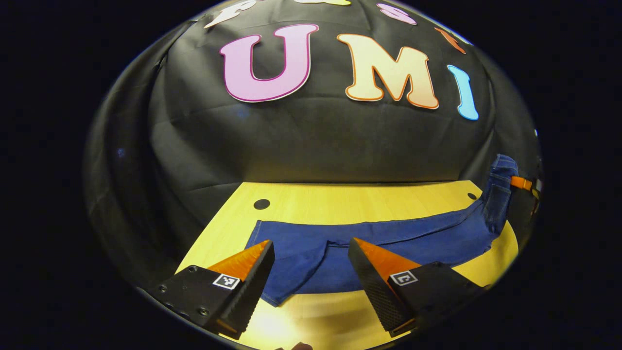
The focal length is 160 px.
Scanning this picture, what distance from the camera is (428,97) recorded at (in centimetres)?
34.1

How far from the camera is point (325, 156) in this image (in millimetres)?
485

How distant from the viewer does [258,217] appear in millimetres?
423

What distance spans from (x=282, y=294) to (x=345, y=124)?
19.39 inches

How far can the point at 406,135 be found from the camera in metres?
0.426

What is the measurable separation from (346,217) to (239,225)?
0.995ft

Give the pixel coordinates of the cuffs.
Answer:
[276,301]

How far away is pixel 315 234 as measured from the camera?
1.183ft

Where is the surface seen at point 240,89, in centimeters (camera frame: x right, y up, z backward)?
(-20.9, 29.9, -35.7)

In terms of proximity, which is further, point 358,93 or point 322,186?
point 322,186

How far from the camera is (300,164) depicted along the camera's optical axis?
1.669 ft

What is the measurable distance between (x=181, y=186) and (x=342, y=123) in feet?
2.489

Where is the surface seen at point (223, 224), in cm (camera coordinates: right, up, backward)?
(-25.9, -15.8, -38.9)

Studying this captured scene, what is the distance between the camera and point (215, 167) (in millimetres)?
535

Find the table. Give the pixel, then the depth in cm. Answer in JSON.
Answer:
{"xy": [350, 202], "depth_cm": 46.9}

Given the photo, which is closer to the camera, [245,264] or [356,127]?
[245,264]

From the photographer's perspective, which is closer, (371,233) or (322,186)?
(371,233)

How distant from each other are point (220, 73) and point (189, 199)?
0.663 m

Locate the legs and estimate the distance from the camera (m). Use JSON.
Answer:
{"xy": [388, 238], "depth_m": 0.324}

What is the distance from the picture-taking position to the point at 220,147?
0.483 meters
